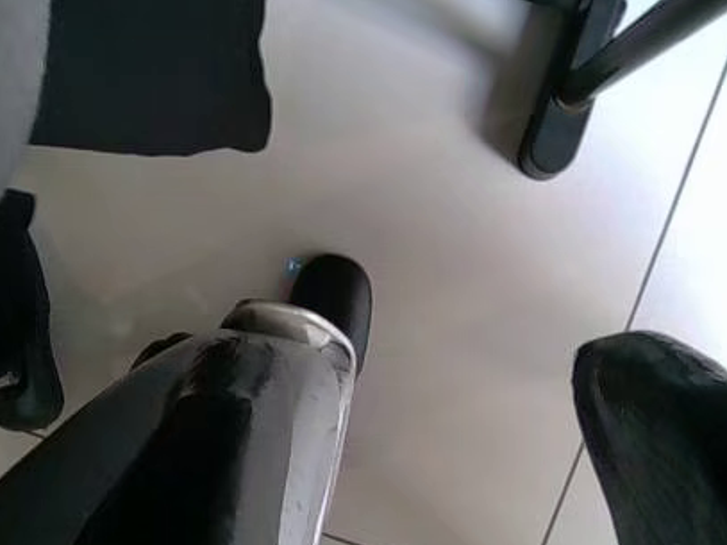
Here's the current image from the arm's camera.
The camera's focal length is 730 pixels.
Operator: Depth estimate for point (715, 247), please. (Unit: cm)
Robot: 64.3 cm
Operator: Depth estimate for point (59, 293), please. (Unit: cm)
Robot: 64.9 cm
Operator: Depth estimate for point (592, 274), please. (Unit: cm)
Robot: 65.2 cm
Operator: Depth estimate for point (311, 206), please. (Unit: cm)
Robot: 63.5 cm
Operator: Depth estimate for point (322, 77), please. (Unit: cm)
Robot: 61.6 cm
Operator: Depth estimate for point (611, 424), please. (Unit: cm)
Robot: 9.4 cm
